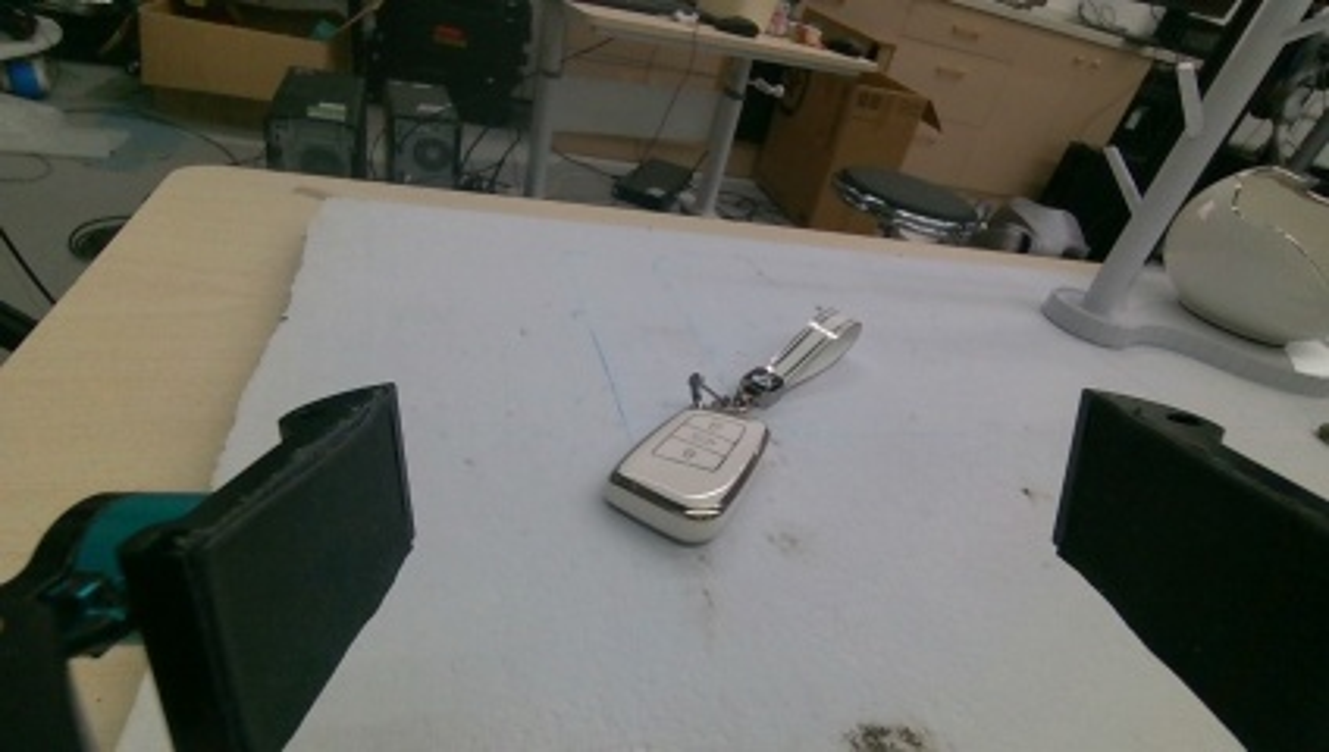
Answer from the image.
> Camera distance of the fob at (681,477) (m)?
roughly 0.227m
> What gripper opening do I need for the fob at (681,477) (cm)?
roughly 3.7cm
